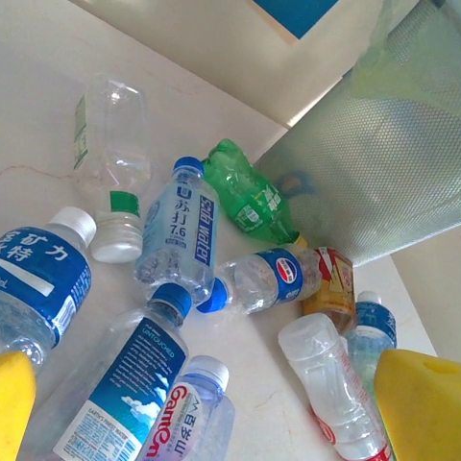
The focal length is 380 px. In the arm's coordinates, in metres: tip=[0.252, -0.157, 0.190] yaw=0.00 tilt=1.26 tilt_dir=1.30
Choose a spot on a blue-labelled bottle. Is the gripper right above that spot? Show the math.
Blue-labelled bottle: at (125, 376)
Spot straight below the gripper: (24, 451)
Offset right in the picture ≈ 0.042 m
Offset up in the picture ≈ 0.041 m
Picture right, in the arm's axes = (cos(yaw), sin(yaw)) = (cos(0.00), sin(0.00)) = (1.000, 0.000)
Picture up, in the arm's axes = (-sin(yaw), cos(yaw)) = (0.000, 1.000)
Move = offset right * picture right + offset up * picture up = 0.042 * (1.000, 0.000) + 0.041 * (0.000, 1.000) = (0.042, 0.041) m
Goal = tip + move = (0.252, -0.157) + (0.042, 0.041) = (0.294, -0.116) m
Distance to move = sqrt(0.042^2 + 0.041^2) = 0.059 m
Lined up (within 0.02 m)? 0.059 >= 0.02, so no
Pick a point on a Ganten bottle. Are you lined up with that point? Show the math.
Ganten bottle: at (189, 415)
Spot straight below the gripper: (24, 451)
Offset right in the picture ≈ 0.089 m
Offset up in the picture ≈ 0.029 m
Picture right, in the arm's axes = (cos(yaw), sin(yaw)) = (cos(0.00), sin(0.00)) = (1.000, 0.000)
Picture up, in the arm's axes = (-sin(yaw), cos(yaw)) = (0.000, 1.000)
Move = offset right * picture right + offset up * picture up = 0.089 * (1.000, 0.000) + 0.029 * (0.000, 1.000) = (0.089, 0.029) m
Goal = tip + move = (0.252, -0.157) + (0.089, 0.029) = (0.341, -0.128) m
Distance to move = sqrt(0.089^2 + 0.029^2) = 0.094 m
Lined up (within 0.02 m)? 0.094 >= 0.02, so no
